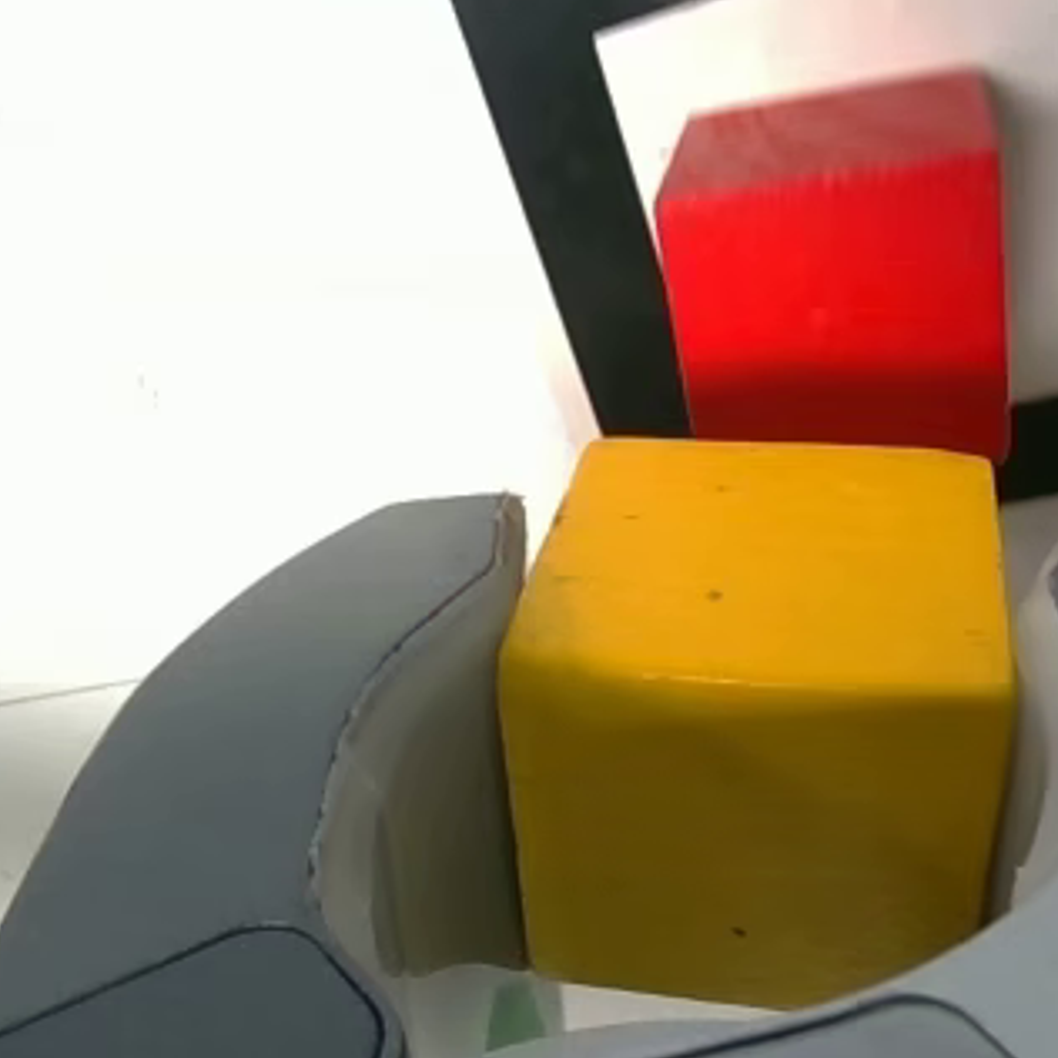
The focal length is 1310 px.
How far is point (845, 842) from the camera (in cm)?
10.4
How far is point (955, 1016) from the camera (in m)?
0.062
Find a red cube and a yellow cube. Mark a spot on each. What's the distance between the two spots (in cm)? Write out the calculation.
Red cube: pixel (828, 229), depth ≈ 15.5 cm
Yellow cube: pixel (761, 805), depth ≈ 10.4 cm
Gap across the image ≈ 6.4 cm
Depth gap = 15.5 − 10.4 = 5.1 cm
Distance = √(gap across the image² + depth gap²) = √(6.4² + 5.1²) = 8.2 cm
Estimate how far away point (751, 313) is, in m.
0.162
